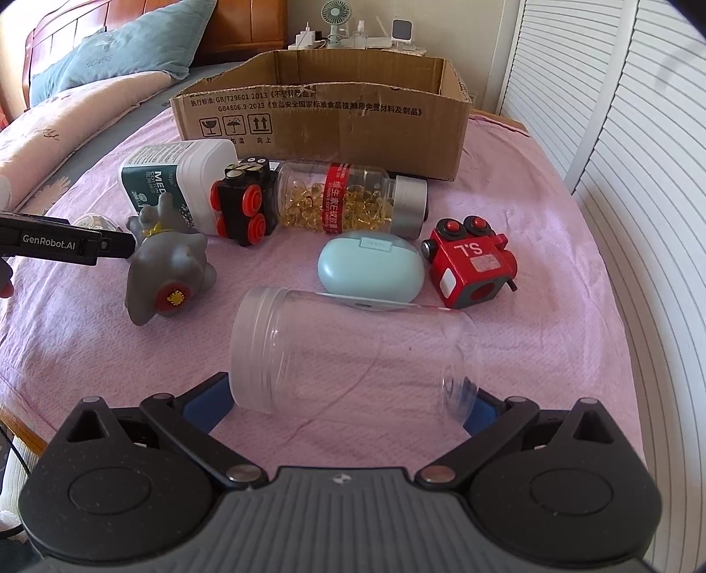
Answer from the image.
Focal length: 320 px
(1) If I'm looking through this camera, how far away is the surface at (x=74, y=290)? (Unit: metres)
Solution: ~0.19 m
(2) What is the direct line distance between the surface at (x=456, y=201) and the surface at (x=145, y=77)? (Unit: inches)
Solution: ~38 in
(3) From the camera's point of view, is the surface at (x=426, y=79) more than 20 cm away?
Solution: yes
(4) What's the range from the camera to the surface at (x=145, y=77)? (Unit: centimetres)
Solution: ~66 cm
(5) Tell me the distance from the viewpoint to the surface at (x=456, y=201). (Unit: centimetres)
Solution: ~24 cm
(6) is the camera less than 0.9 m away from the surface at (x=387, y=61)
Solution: yes
